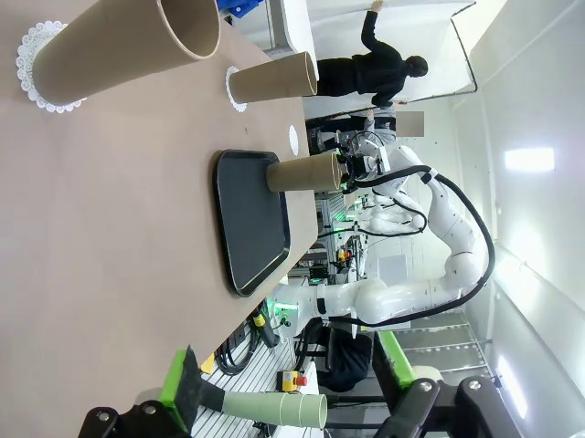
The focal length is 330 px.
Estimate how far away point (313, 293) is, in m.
1.093
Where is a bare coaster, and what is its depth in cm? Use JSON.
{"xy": [292, 139], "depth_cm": 98.8}
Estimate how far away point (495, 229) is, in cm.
342.9
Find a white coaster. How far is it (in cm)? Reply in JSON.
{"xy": [32, 68], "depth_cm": 20.2}
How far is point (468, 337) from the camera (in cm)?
386.6
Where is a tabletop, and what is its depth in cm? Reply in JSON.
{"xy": [110, 228], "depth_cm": 30.5}
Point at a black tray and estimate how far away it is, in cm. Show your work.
Pixel: (251, 228)
Endpoints: (242, 150), (261, 284)
Span in the image = sqrt((261 - 242)**2 + (284 - 150)**2) = 135 px
Actual span ~ 26.0 cm
Depth = focal length * actual span / span in the image = 330 * 26.0 / 135 = 63.6 cm
